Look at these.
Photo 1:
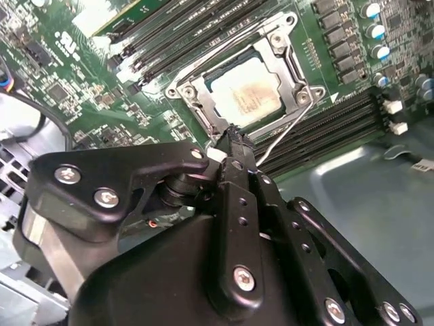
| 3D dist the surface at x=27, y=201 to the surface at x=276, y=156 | 19.1 cm. |
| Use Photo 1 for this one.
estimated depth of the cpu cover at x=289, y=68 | 18.4 cm. |
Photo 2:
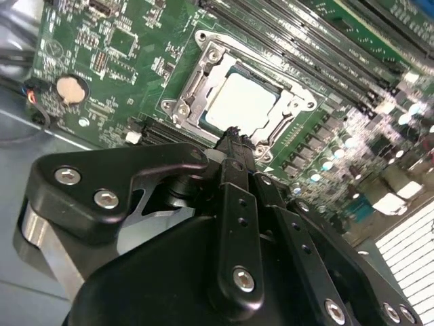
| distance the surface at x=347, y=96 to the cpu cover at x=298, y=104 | 3.6 cm. |
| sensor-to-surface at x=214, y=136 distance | 21.4 cm. |
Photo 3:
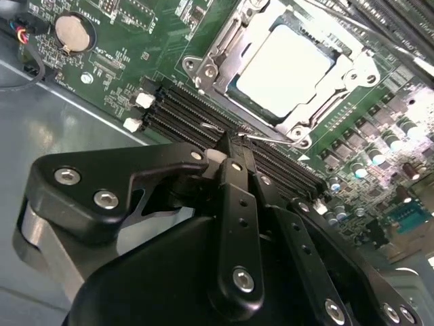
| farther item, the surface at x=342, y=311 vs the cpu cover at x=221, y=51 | The cpu cover at x=221, y=51. |
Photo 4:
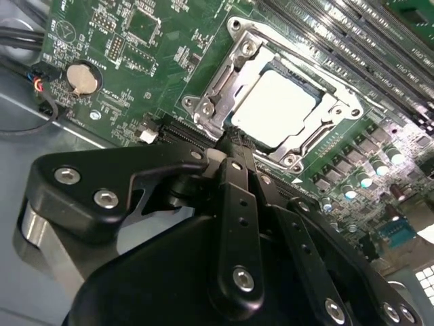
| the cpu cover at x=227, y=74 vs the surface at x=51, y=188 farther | The cpu cover at x=227, y=74. |
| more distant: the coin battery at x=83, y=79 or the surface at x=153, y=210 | The coin battery at x=83, y=79. |
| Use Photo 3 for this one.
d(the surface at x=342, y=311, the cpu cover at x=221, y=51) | 13.5 cm. |
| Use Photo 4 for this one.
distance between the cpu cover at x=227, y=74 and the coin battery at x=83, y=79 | 9.3 cm. |
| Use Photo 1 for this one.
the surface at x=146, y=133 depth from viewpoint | 22.0 cm. |
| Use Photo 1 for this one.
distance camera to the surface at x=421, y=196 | 17.2 cm. |
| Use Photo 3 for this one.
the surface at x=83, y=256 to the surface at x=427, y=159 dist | 21.9 cm. |
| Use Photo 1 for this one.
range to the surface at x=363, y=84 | 19.6 cm. |
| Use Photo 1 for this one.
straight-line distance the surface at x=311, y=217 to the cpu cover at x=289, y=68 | 11.5 cm. |
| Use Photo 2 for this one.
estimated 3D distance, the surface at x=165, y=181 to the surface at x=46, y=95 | 15.7 cm. |
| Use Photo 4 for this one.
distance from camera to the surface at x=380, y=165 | 18.8 cm. |
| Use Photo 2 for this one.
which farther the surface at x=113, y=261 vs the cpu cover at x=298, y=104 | The cpu cover at x=298, y=104. |
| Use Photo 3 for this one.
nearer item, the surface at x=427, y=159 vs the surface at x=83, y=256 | The surface at x=83, y=256. |
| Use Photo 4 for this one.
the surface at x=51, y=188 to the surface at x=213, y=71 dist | 12.6 cm. |
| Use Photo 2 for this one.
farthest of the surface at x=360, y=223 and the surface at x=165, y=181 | The surface at x=360, y=223. |
